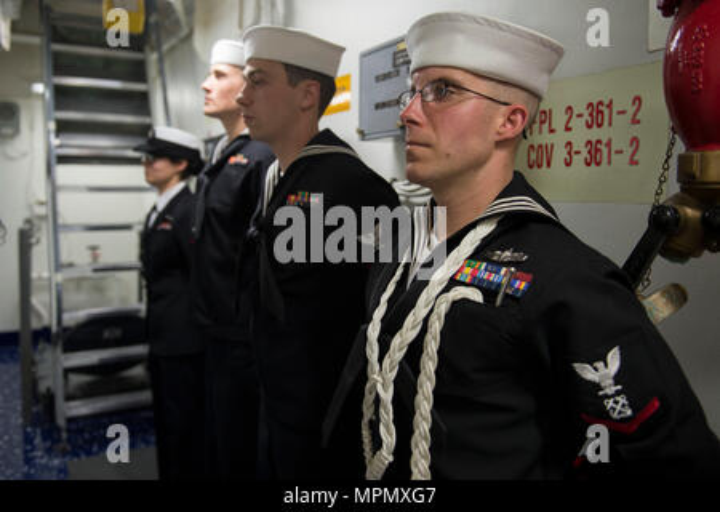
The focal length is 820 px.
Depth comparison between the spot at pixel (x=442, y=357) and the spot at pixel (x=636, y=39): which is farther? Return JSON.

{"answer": "spot at pixel (x=636, y=39)"}

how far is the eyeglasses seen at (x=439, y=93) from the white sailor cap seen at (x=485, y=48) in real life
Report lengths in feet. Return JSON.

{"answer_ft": 0.3}

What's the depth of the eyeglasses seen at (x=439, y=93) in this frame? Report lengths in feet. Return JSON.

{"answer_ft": 4.6}

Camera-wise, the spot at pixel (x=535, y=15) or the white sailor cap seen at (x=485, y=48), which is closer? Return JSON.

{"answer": "white sailor cap seen at (x=485, y=48)"}

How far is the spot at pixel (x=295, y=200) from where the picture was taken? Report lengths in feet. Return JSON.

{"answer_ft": 6.2}

